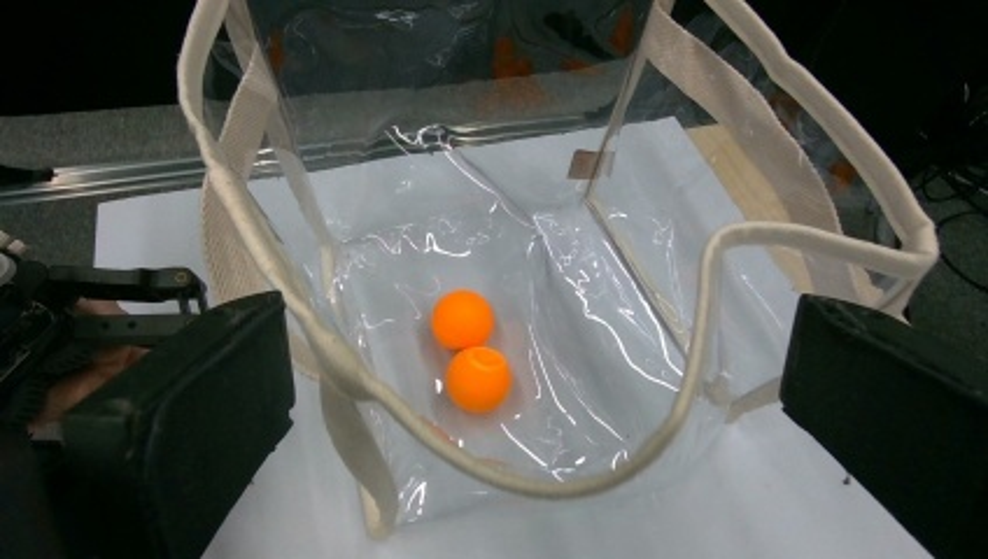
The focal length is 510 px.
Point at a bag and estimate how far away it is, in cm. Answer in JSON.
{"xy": [581, 180], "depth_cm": 40.3}
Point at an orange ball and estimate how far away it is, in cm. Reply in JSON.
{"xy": [478, 373], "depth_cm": 30.2}
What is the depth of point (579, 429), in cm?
32.1
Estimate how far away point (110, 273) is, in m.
0.217
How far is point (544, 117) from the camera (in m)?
0.386
